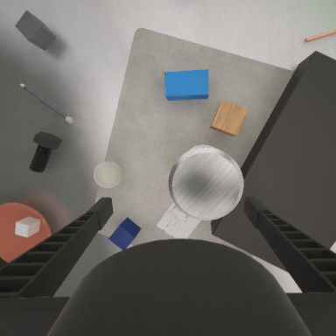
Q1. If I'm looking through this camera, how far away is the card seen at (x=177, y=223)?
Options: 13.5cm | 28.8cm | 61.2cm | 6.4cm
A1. 28.8cm

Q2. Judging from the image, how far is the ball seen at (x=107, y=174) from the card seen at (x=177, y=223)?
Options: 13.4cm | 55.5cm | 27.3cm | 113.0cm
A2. 13.4cm

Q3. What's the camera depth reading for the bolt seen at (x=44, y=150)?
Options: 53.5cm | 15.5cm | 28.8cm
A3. 28.8cm

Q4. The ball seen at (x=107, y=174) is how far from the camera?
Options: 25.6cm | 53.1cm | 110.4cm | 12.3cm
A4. 25.6cm

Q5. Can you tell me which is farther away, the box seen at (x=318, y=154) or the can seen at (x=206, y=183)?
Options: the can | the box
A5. the box

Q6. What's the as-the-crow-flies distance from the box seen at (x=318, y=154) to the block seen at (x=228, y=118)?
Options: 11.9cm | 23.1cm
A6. 11.9cm

